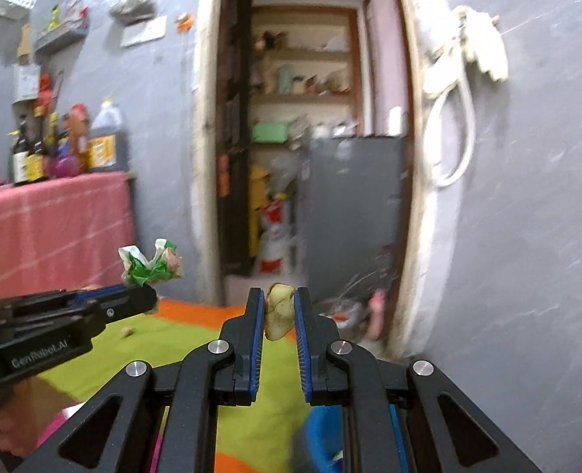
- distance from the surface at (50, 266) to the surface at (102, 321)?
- Measured point to point, the surface at (50, 266) and the surface at (102, 321) are 19.6 inches apart.
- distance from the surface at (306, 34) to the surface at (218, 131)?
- Measured point to point, the surface at (306, 34) and the surface at (218, 131) are 65.3 inches apart.
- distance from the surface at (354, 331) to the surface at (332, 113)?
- Measured point to point, the surface at (354, 331) and the surface at (332, 113) are 64.5 inches apart.
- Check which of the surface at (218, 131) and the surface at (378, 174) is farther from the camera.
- Depth comparison of the surface at (218, 131) and the surface at (378, 174): the farther is the surface at (378, 174).
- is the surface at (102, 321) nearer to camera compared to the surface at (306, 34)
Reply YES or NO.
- YES.
